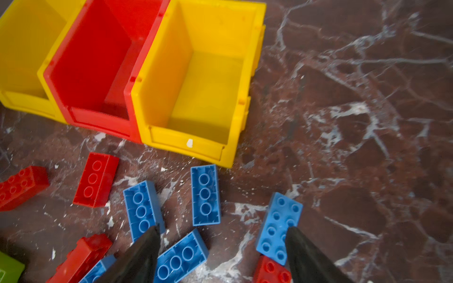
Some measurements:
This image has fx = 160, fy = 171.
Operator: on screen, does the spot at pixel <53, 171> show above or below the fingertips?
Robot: Above.
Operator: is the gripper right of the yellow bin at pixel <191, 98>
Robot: Yes.
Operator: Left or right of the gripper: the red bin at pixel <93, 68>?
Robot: Left.
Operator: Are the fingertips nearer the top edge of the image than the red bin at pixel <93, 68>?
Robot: No.
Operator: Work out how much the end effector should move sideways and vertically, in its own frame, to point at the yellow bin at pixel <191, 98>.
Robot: Left by 4.3 centimeters, then up by 3.3 centimeters.
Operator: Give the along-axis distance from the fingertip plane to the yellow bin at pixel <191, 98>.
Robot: 18.9 centimeters.
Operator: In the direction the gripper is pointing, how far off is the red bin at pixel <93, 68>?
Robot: 20.1 centimeters.
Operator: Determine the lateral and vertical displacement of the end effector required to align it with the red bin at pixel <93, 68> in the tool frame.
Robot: Left by 18.7 centimeters, then up by 7.3 centimeters.
